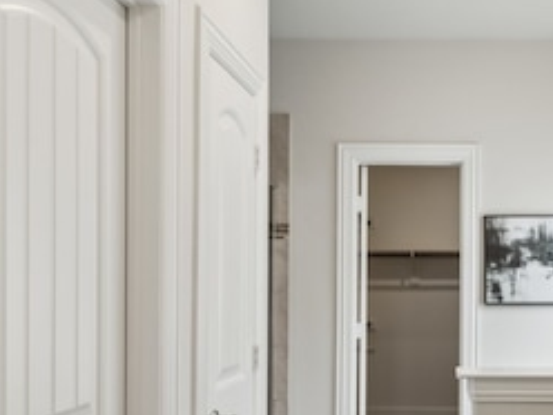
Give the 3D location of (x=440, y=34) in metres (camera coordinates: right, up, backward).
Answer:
(0.90, 0.94, -3.69)

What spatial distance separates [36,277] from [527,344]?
2744 millimetres

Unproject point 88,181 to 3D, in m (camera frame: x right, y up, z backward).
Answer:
(-0.39, 0.05, -1.68)

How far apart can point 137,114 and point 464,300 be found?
7.57 feet

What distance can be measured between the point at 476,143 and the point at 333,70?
0.88 metres

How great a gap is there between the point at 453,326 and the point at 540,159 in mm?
2961

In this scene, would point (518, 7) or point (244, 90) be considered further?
point (518, 7)

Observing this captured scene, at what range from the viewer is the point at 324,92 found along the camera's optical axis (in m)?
3.88

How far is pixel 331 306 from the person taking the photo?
3.70m

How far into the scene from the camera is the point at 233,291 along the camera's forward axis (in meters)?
2.37

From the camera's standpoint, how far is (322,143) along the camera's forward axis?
383 centimetres

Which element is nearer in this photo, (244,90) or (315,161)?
(244,90)

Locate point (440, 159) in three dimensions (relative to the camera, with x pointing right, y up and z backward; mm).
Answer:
(905, 268, -3669)

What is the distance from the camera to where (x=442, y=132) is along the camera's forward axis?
12.2 feet

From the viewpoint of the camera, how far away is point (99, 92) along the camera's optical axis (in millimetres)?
1749

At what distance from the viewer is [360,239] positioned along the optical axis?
149 inches

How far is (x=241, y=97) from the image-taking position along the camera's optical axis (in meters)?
2.53

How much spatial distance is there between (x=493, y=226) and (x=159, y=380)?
7.71 feet

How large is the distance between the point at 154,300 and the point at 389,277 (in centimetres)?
478

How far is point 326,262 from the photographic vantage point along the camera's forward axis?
3736 mm
